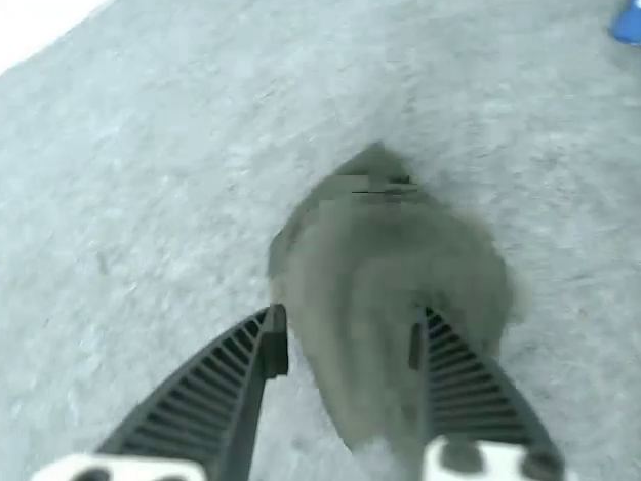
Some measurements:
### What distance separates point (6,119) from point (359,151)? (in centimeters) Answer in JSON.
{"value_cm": 31.1}

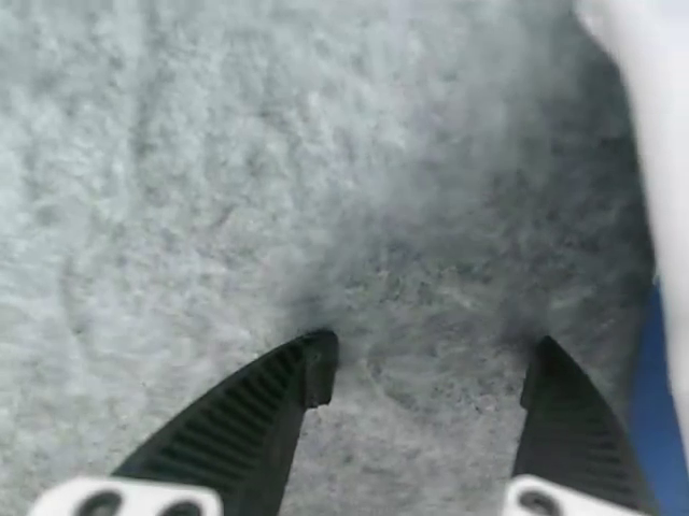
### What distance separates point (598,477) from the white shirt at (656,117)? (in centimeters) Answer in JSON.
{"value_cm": 5.6}

